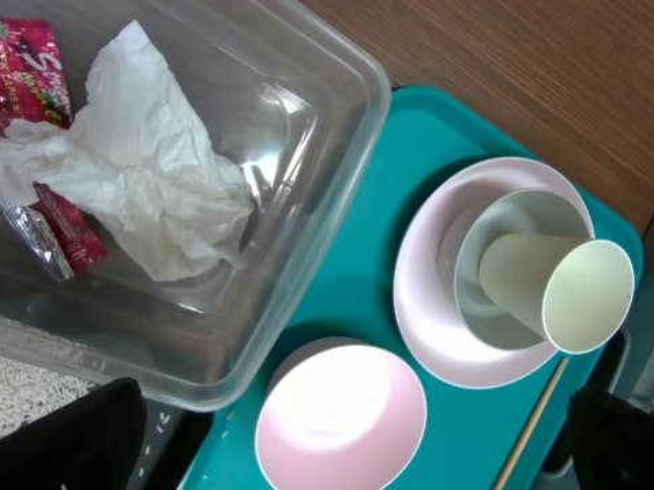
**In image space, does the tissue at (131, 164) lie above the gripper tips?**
yes

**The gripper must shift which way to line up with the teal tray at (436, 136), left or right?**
right

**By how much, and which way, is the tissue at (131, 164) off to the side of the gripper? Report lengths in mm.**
123 millimetres to the left

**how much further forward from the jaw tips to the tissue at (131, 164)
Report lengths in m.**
approximately 0.164 metres

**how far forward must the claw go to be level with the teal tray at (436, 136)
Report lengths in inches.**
approximately 10.4 inches

